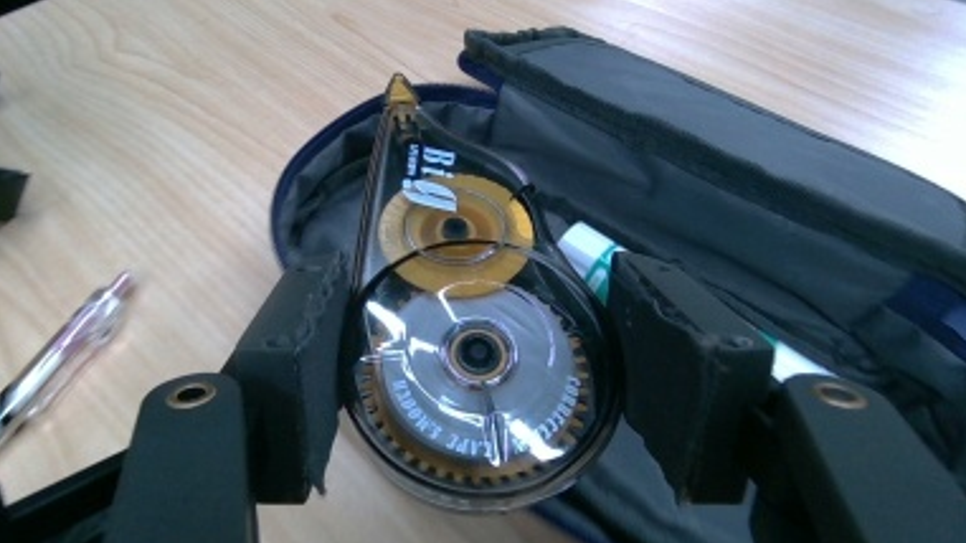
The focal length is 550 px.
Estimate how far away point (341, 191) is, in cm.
21.9
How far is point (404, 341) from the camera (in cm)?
9.5
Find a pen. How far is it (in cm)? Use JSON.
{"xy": [84, 333], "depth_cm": 19.7}
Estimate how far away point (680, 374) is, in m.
0.076
